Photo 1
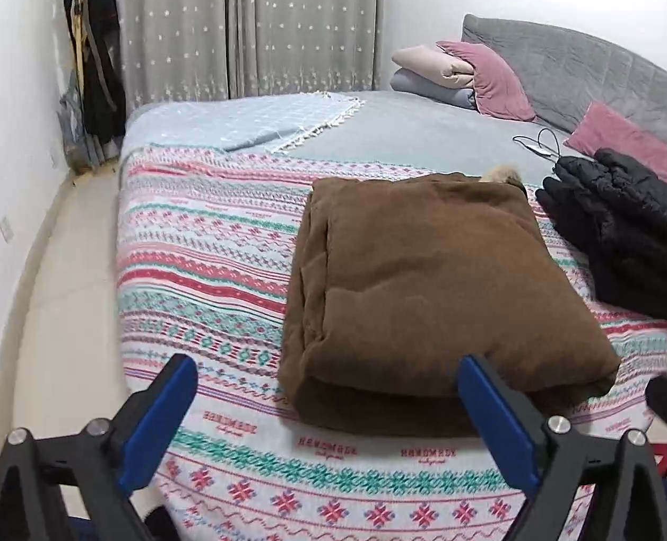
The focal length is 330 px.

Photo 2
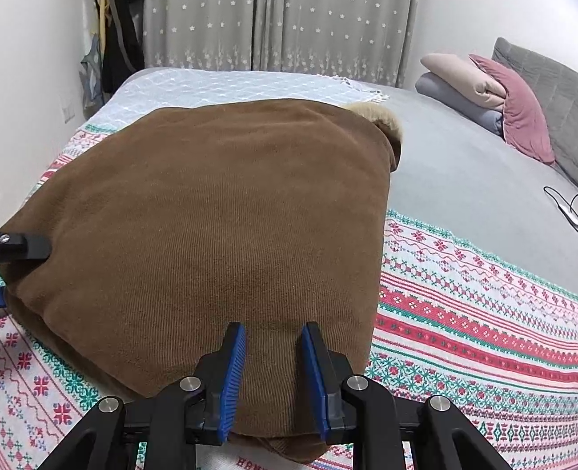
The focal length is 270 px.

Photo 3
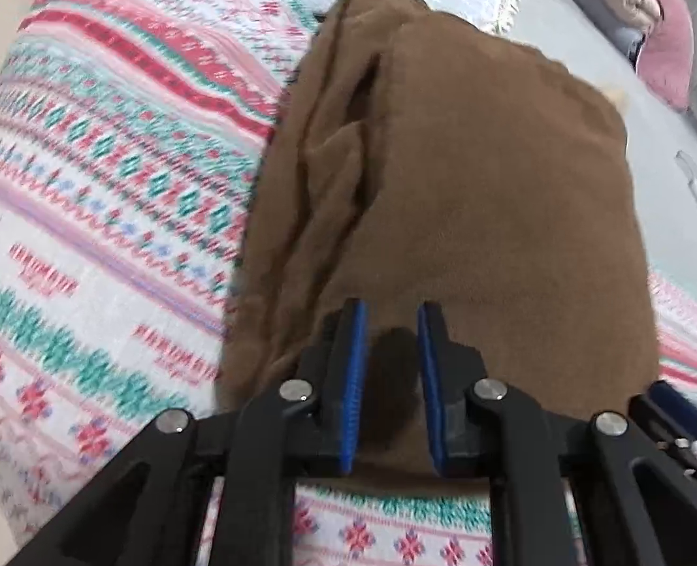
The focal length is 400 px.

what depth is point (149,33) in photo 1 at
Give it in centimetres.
147.7 centimetres
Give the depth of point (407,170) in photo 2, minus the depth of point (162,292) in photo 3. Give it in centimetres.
25.1 centimetres
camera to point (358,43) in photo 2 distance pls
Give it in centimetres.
186.2 centimetres
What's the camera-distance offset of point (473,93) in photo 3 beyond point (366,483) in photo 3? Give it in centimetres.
2.6 centimetres
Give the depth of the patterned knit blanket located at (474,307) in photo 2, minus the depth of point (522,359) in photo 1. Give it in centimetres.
3.4 centimetres
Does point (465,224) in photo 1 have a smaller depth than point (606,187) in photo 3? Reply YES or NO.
NO
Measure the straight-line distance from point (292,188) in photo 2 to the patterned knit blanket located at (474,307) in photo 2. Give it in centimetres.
20.7 centimetres
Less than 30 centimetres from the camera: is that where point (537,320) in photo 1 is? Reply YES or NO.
YES
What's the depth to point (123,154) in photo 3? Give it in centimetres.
17.3 centimetres
